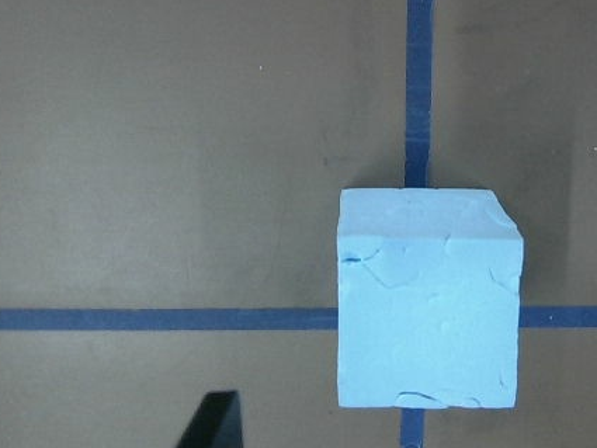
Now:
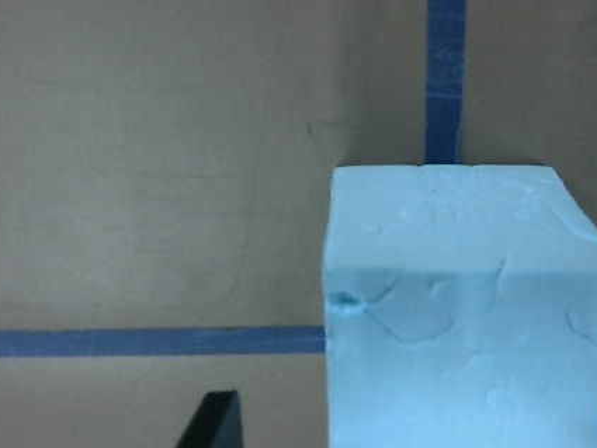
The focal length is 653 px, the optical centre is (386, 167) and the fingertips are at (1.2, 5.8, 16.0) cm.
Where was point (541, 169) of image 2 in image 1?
[484, 191]
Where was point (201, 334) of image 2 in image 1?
[242, 314]
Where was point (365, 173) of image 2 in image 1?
[364, 191]
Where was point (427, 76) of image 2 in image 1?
[406, 127]
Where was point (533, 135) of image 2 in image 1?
[478, 168]
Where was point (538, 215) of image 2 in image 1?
[476, 214]
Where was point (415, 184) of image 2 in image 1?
[397, 198]
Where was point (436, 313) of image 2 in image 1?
[407, 267]
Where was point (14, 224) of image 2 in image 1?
[114, 227]
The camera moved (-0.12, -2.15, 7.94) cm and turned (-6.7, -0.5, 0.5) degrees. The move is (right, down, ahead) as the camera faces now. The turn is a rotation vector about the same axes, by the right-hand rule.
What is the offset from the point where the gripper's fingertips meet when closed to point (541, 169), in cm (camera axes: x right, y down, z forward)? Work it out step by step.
Match in image 1: (484, 191)
Lens distortion: small
Corrected for the turn = (484, 191) rotated by (6.7, 0.5, -0.5) degrees = (490, 114)
Shift in y = 114 - 169 = -55 px
Pixels from centre = 114 - 167 = -53 px
Depth = (focal length * move down - pixels from centre * move ahead) / shift = (653 * (-2.15) - (-53) * 7.94) / (-55) = (-1403.95 - (-420.82)) / (-55) = -983.13 / (-55) = 17.9 cm
Right of the camera = (x - centre x) * depth / focal length = (541 - 386) * 17.9 / 653 = 4.2 cm
Down from the camera = (y - centre y) * depth / focal length = (169 - 167) * 17.9 / 653 = 0.1 cm
Offset = (right, down, depth) - fingertips = (4.2, 0.1, 17.9) - (1.2, 5.8, 16.0) = (3.0, -5.7, 1.9) cm
Is that point where the fingertips would close? no
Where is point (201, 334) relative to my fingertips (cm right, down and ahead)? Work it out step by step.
Match in image 1: (242, 314)
Lens distortion: small
Corrected for the turn = (242, 314) rotated by (6.7, 0.5, -0.5) degrees = (252, 236)
Shift in y = 236 - 334 = -98 px
Pixels from centre = 236 - 167 = 69 px
Depth = (focal length * move down - pixels from centre * move ahead) / shift = (653 * (-2.15) - 69 * 7.94) / (-98) = (-1403.95 - 547.86) / (-98) = -1951.81 / (-98) = 19.9 cm
Right of the camera = (x - centre x) * depth / focal length = (201 - 386) * 19.9 / 653 = -5.6 cm
Down from the camera = (y - centre y) * depth / focal length = (334 - 167) * 19.9 / 653 = 5.1 cm
Offset = (right, down, depth) - fingertips = (-5.6, 5.1, 19.9) - (1.2, 5.8, 16.0) = (-6.8, -0.7, 3.9) cm
Is that point where the fingertips would close? no
